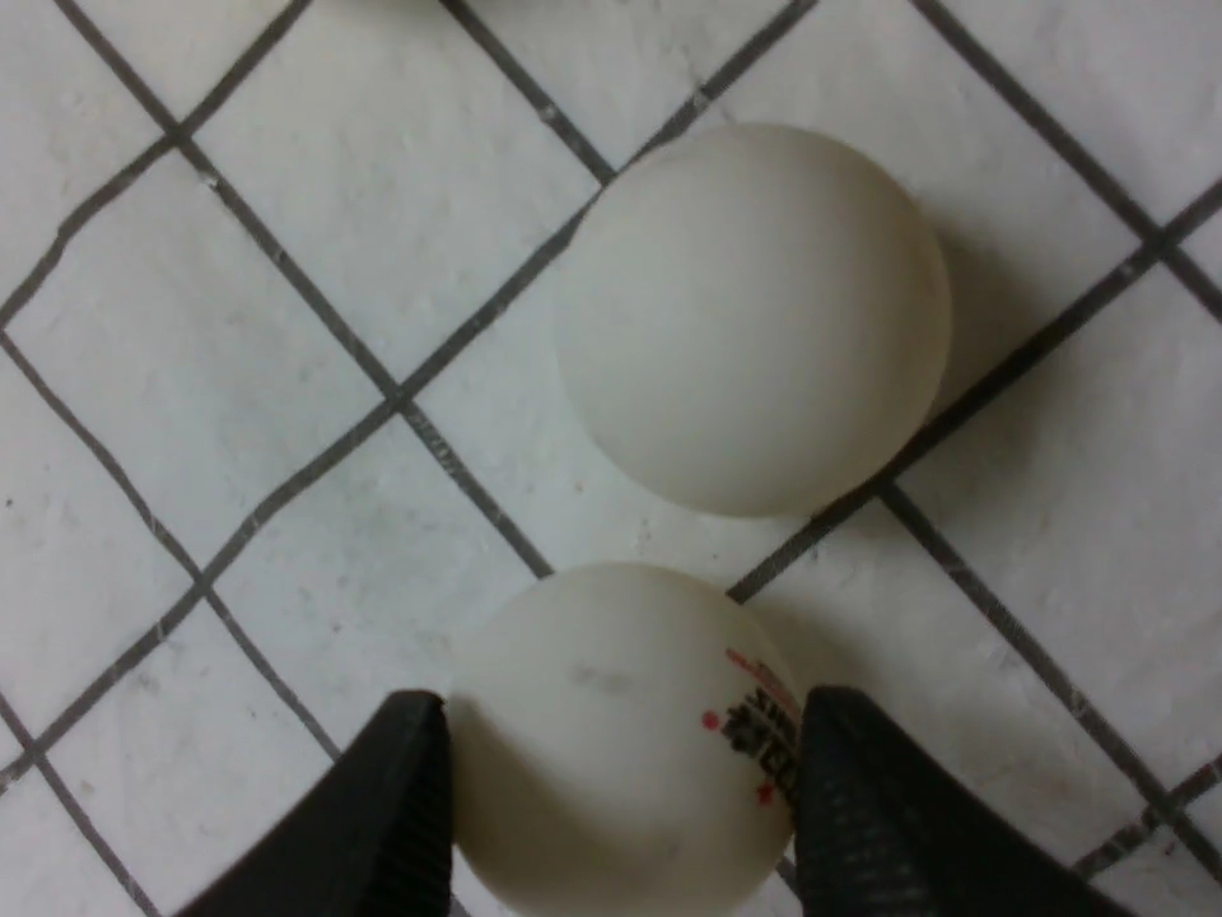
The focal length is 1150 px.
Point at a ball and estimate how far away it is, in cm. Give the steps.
Position in the image: (755, 307)
Endpoints: (555, 320), (948, 320)
Span in the image = 948 − 555 = 393 px
True span ≈ 3.9 cm
Depth = focal length × true span ÷ span in the image = 1150 × 3.9 ÷ 393 = 11.4 cm
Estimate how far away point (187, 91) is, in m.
0.162
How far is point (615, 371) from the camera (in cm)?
11.4
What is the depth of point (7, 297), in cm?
17.2
